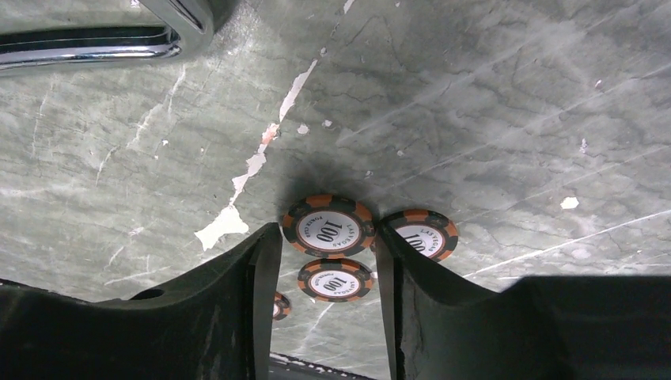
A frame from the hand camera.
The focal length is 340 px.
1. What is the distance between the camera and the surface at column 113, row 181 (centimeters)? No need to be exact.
14 centimeters
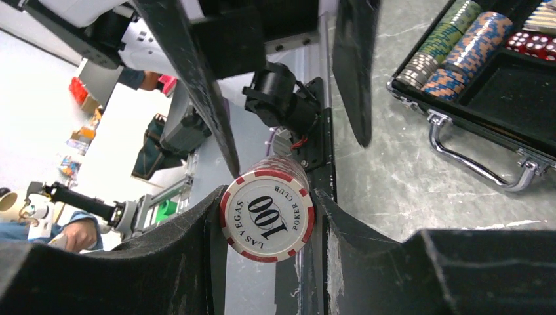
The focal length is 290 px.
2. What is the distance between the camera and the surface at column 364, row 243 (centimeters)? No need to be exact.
7 centimeters
